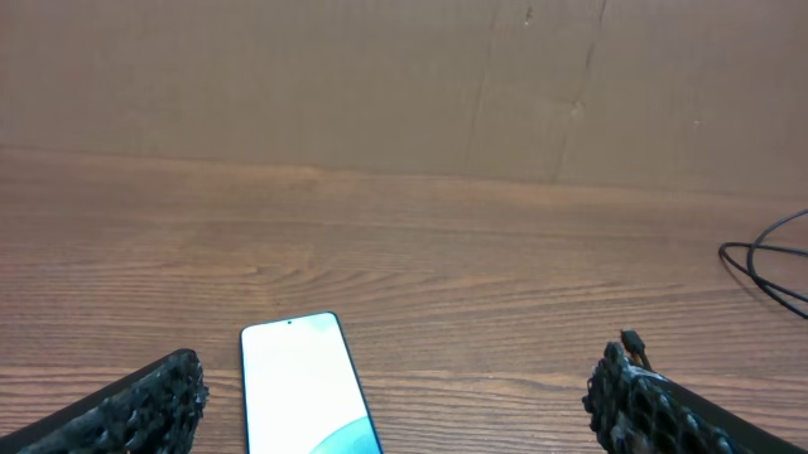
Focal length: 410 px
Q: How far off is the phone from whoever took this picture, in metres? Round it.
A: 0.27
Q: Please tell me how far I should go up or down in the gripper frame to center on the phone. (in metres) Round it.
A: 0.14 down
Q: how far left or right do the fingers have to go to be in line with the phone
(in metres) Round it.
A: 0.06 left
